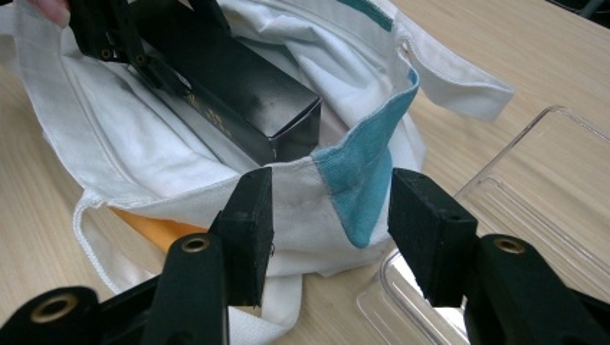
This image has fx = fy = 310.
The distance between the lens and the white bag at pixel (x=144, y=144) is 22.7 cm.
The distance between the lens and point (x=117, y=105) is 23.2 cm.
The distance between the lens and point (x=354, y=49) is 23.6 cm.
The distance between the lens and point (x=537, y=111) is 28.4 cm.
